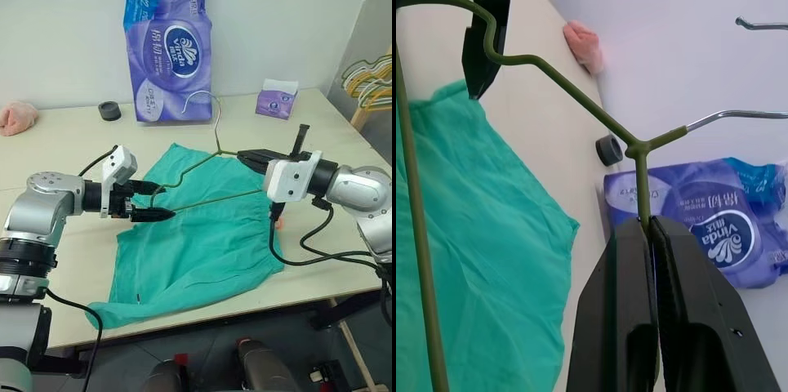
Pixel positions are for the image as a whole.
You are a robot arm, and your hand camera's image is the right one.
Compare the point at x=508, y=319 with the point at x=647, y=216: which one is closer to the camera?
a) the point at x=647, y=216
b) the point at x=508, y=319
Answer: a
Guess how far the point at x=500, y=127 is from the lens.
a) 27.2 cm
b) 42.7 cm
Answer: b
Verify: the point at x=446, y=239 has smaller depth from the camera than the point at x=457, y=169.
a) No
b) Yes
Answer: b
between the point at x=691, y=225 and the point at x=505, y=284 which is further from camera
a) the point at x=505, y=284
b) the point at x=691, y=225
Answer: b
How far apart, point to point, are the point at x=446, y=239 and the point at x=457, y=169?
a) 7.8 cm
b) 4.7 cm
Answer: a
